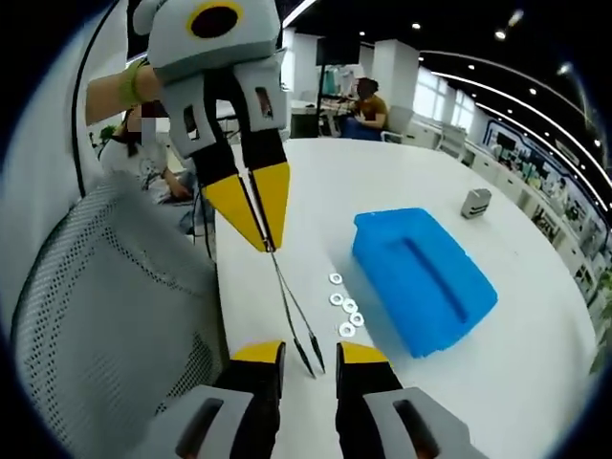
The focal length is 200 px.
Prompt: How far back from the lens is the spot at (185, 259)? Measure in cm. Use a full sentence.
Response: The distance between the lens and the spot at (185, 259) is 18.6 cm.

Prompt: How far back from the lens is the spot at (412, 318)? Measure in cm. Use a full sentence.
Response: The distance between the lens and the spot at (412, 318) is 15.2 cm.

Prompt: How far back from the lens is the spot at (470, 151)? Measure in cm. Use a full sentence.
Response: The distance between the lens and the spot at (470, 151) is 184.0 cm.

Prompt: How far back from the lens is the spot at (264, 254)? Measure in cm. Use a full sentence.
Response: The distance between the lens and the spot at (264, 254) is 24.2 cm.

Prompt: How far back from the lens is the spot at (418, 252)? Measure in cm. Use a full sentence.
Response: The distance between the lens and the spot at (418, 252) is 25.7 cm.

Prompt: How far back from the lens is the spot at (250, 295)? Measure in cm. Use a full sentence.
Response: The distance between the lens and the spot at (250, 295) is 19.9 cm.

